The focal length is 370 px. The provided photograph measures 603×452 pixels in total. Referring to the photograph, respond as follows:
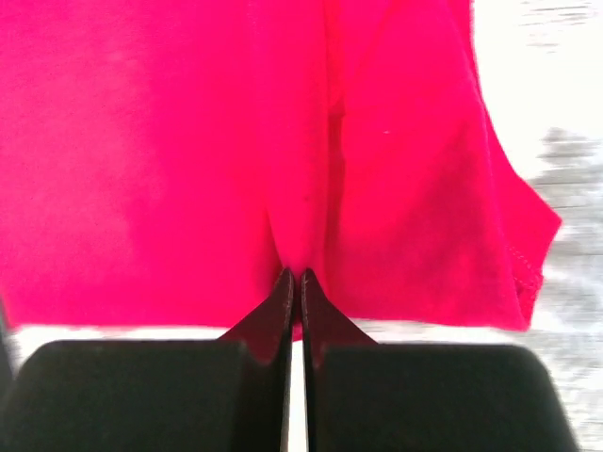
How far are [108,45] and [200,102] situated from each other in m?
0.045

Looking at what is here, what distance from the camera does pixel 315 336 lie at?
0.082 m

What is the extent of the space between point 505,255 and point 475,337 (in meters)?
0.041

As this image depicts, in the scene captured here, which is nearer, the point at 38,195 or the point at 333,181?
the point at 333,181

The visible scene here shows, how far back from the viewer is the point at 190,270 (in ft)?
0.545

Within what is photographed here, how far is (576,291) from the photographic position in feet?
0.466

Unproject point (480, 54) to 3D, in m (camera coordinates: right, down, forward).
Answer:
(0.065, -0.064, 0.133)

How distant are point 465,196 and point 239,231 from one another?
0.298ft

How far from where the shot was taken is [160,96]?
5.98 inches

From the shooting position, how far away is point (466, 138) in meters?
0.135

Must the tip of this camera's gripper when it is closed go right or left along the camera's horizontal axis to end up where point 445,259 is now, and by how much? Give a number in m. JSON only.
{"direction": "right", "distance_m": 0.058}

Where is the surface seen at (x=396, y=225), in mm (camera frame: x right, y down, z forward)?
(37, -2, 146)

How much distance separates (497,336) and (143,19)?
0.194 meters

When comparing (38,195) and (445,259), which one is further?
(38,195)

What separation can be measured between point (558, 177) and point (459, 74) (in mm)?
53

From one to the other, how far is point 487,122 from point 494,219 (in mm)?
36

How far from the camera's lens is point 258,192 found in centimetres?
15.1

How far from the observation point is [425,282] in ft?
0.493

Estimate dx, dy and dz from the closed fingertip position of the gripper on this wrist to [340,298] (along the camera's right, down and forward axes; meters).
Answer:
(0.018, 0.009, 0.006)

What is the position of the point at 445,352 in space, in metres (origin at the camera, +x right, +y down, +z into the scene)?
(0.013, 0.011, 0.033)

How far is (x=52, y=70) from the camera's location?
157 millimetres

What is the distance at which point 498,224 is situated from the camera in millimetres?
139

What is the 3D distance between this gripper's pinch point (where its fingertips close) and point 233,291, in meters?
0.033

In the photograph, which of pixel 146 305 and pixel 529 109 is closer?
pixel 529 109

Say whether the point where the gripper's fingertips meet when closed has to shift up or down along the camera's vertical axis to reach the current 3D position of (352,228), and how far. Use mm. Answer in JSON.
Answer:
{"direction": "up", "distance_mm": 20}
